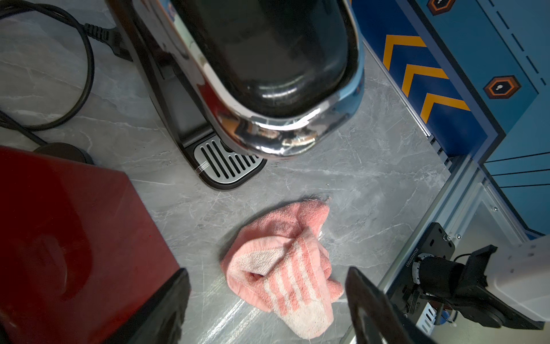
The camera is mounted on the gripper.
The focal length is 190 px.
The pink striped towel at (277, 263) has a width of 0.156m.
